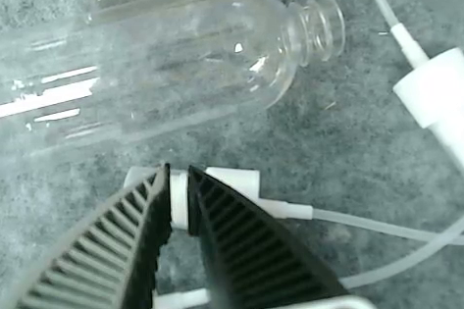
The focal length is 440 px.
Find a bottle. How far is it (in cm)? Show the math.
Location: (188, 58)
Edge pixels: (132, 3), (165, 132)
Apparent size = sqrt((165 - 132)^2 + (132 - 3)^2) = 133 px
Real size: about 4.7 cm
Distance = focal length * real size / apparent size = 440 * 4.7 / 133 = 15.5 cm
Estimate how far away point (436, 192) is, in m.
0.14
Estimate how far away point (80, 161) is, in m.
0.15
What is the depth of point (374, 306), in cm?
13.3
